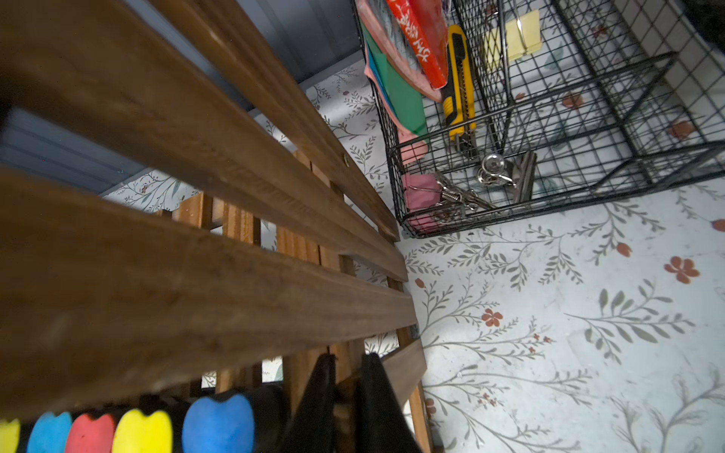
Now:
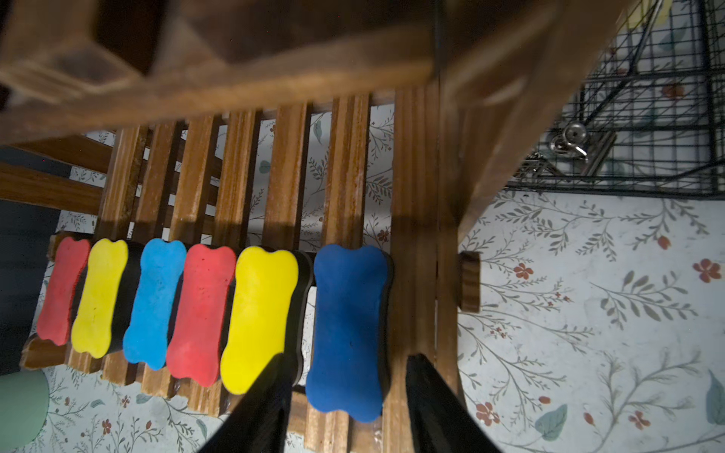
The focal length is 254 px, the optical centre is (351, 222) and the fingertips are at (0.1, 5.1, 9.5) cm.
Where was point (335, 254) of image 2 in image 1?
[205, 411]
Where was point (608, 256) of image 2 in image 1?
[572, 278]
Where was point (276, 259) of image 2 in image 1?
[152, 424]
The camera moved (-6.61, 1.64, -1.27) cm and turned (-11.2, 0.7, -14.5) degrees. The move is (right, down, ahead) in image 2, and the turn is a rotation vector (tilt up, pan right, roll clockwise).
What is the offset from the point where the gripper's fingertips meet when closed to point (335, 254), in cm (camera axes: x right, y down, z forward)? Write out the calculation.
In image 1: (205, 411)
Lens distortion: small
Corrected for the turn = (205, 411) rotated by (11.2, -0.7, 14.5) degrees = (183, 307)
Parallax in x = 183 - 335 = -152 px
Pixels from centre = 183 - 351 = -168 px
Depth = (focal length * move right - pixels from centre * move ahead) / parallax = (254 * (-6.61) - (-168) * (-1.27)) / (-152) = (-1678.94 - 213.36) / (-152) = -1892.3 / (-152) = 12.4 cm
Right of the camera = (x - centre x) * depth / focal length = (335 - 351) * 12.4 / 254 = -0.8 cm
Down from the camera = (y - centre y) * depth / focal length = (254 - 222) * 12.4 / 254 = 1.6 cm
Offset = (right, down, depth) - fingertips = (-0.8, 1.6, 12.4) - (0.1, 5.1, 9.5) = (-0.9, -3.5, 2.9) cm
Would closing now pinch that exact spot? no
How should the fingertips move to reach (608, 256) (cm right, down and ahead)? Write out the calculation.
In image 1: (572, 278)
Lens distortion: small
Corrected for the turn = (572, 278) rotated by (11.2, -0.7, 14.5) degrees = (544, 278)
Parallax in x = 544 - 608 = -64 px
Pixels from centre = 544 - 351 = 193 px
Depth = (focal length * move right - pixels from centre * move ahead) / parallax = (254 * (-6.61) - 193 * (-1.27)) / (-64) = (-1678.94 - (-245.11)) / (-64) = -1433.83 / (-64) = 22.4 cm
Right of the camera ~ 22.7 cm
Down from the camera ~ 2.8 cm
Offset = (right, down, depth) - fingertips = (22.7, 2.8, 22.4) - (0.1, 5.1, 9.5) = (22.6, -2.3, 12.9) cm
Would closing now pinch that exact spot? no
